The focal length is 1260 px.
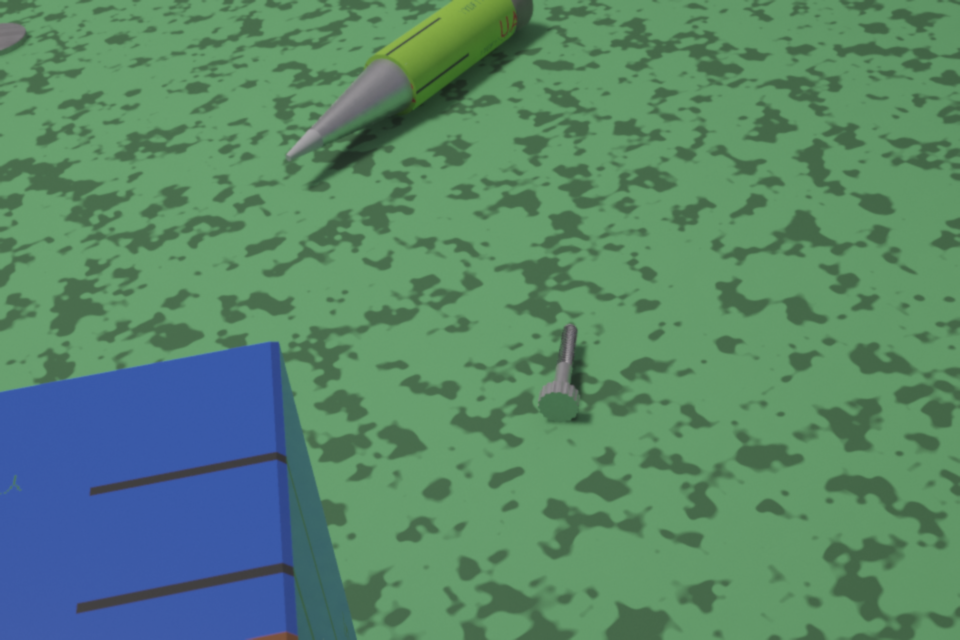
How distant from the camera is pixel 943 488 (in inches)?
7.89

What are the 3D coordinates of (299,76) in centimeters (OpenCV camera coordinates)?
(-4.9, -6.6, 34.1)

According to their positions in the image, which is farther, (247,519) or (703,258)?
(703,258)

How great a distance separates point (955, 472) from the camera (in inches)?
7.98

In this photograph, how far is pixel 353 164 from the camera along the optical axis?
30.1 cm

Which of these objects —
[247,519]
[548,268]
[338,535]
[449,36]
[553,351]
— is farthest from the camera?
[449,36]

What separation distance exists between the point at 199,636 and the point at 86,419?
0.107 ft

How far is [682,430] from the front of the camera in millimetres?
217

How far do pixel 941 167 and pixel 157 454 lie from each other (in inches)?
8.10

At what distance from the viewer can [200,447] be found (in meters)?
0.121

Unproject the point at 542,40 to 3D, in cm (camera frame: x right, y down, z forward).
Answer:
(1.7, -7.6, 34.3)

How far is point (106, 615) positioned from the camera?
10.6 centimetres

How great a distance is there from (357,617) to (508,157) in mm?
135

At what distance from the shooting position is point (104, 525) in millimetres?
114

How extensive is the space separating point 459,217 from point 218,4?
152mm

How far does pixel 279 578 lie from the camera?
107mm
